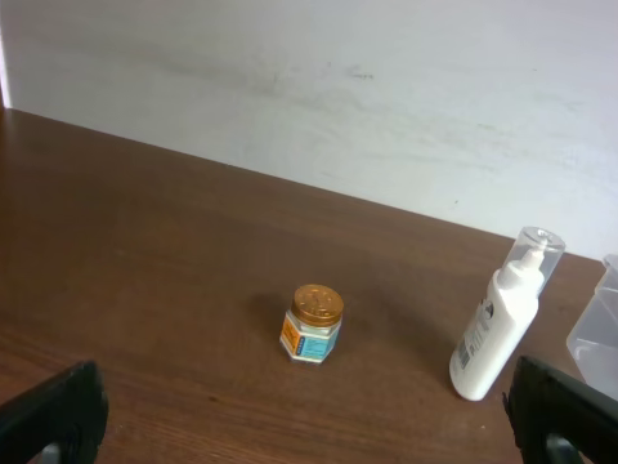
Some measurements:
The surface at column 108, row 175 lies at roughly 53.2 cm from the camera.
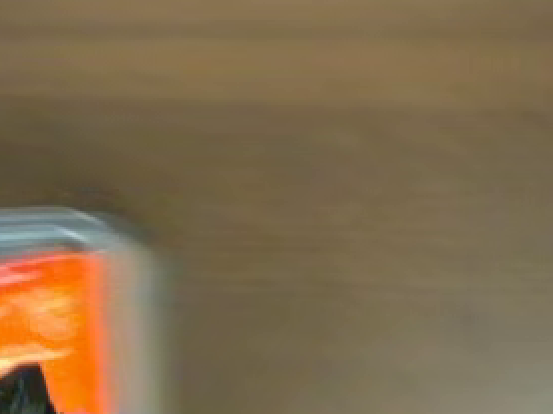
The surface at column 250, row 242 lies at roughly 34.8 cm from the camera.
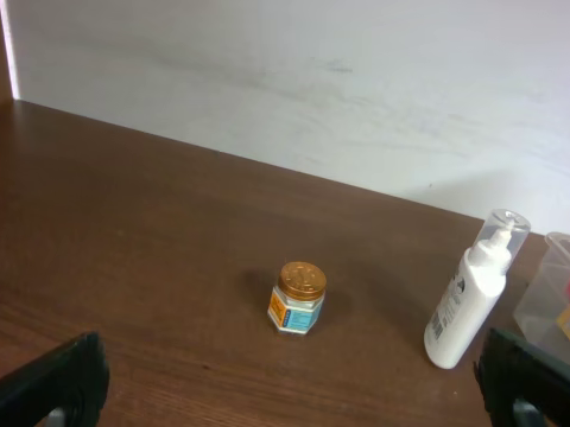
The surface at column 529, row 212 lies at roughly 60.7 cm from the camera.
